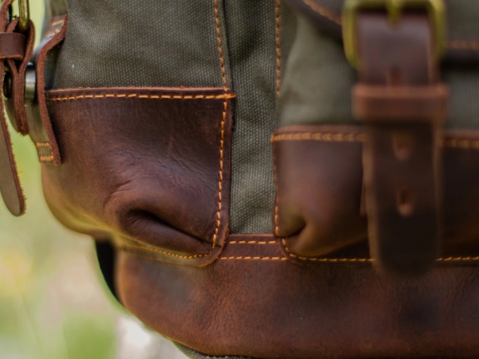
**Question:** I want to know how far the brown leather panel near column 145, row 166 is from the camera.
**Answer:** 44.1 cm

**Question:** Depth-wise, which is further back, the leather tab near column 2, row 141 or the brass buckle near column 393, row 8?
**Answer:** The leather tab

